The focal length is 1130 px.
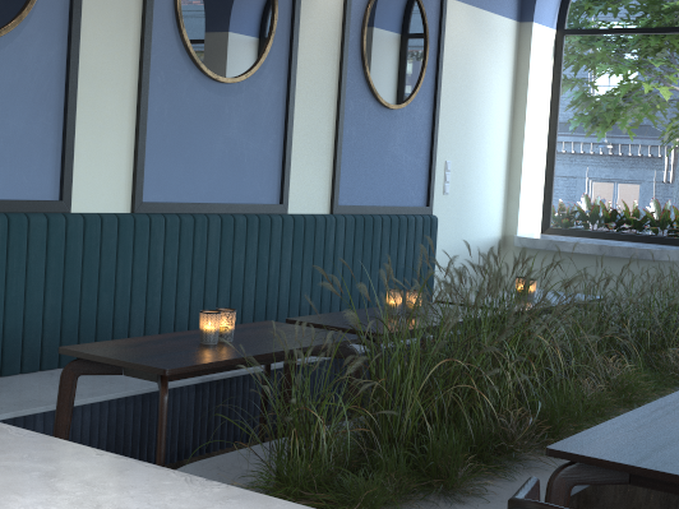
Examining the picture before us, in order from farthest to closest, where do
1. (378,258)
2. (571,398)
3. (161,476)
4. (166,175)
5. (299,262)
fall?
(378,258) → (299,262) → (166,175) → (571,398) → (161,476)

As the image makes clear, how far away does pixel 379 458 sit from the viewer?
3.52 metres

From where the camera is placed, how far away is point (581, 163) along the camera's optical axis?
9.31 m

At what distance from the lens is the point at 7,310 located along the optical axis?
187 inches

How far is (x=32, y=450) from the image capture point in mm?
1190

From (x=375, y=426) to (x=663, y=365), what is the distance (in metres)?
2.44

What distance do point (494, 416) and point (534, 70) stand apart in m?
5.60

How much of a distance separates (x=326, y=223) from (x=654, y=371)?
7.24 ft

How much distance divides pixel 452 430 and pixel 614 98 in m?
6.28

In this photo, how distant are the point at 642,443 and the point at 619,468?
263 millimetres

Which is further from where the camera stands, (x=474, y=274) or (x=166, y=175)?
(x=474, y=274)

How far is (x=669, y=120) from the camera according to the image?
29.3ft

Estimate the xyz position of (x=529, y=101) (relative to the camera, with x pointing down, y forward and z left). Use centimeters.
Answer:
(-122, 905, -150)

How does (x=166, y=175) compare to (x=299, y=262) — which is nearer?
(x=166, y=175)

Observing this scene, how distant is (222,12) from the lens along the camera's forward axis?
5.86 meters

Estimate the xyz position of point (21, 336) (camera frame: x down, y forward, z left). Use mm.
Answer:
(353, 4819, 1373)

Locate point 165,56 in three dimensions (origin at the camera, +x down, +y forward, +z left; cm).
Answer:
(-98, 554, 86)

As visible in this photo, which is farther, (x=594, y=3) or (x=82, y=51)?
(x=594, y=3)

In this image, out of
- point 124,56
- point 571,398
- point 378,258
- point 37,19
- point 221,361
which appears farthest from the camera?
point 378,258

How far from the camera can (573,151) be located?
9341 mm

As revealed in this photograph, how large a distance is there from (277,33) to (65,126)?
1.72m

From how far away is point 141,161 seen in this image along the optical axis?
5.43m

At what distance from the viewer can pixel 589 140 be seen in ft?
30.4
